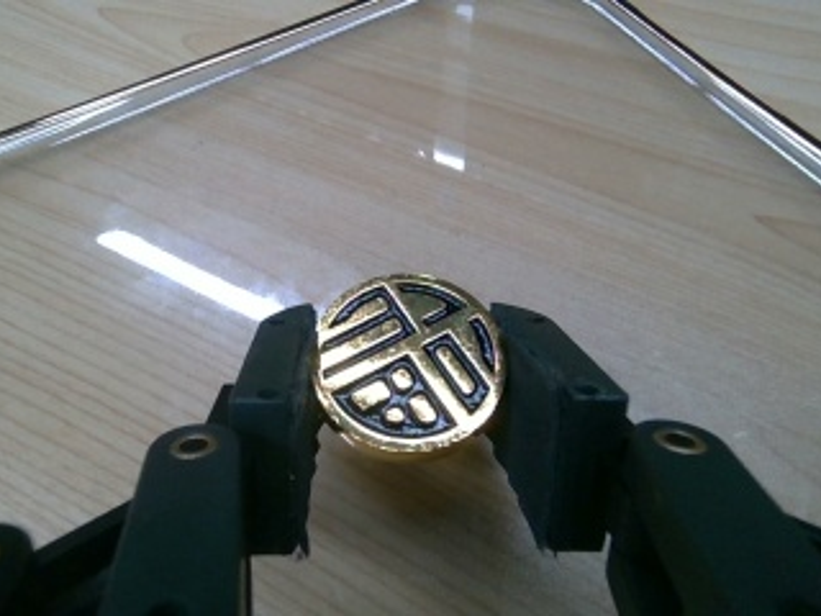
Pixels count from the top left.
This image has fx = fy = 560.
**Question:** Would you say the round gold-and-black embossed disc is wider than 2in? Return a boolean.
**Answer:** False

**Question:** Estimate the camera's range to the round gold-and-black embossed disc. Round it. Reply in plain English.
**Answer:** From the viewpoint of this photo, the round gold-and-black embossed disc is 3in away.

